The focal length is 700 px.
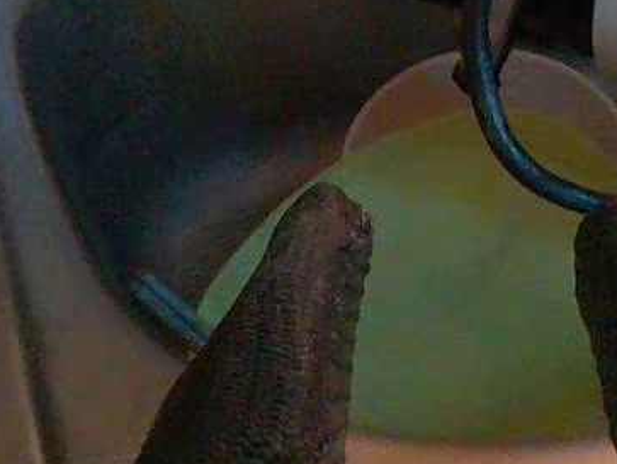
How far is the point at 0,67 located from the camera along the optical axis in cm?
25.4

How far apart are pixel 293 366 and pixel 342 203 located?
3.4 centimetres

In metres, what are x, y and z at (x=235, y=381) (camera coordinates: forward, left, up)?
(0.067, 0.007, -0.014)

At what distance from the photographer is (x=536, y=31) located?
19.6cm

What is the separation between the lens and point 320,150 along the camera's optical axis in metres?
0.46

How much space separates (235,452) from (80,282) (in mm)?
105

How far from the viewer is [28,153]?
202 mm

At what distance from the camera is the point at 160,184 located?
0.40 meters

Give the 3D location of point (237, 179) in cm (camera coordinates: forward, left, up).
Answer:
(43.7, 4.2, 3.2)

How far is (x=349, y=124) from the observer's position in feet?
1.54

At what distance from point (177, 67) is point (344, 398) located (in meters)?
0.35

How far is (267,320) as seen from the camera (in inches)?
2.85

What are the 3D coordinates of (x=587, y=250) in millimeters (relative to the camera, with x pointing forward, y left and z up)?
(94, -40, -3)

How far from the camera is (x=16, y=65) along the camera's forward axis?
0.865ft

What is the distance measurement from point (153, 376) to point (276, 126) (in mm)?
331

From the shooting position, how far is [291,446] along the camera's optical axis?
62 millimetres
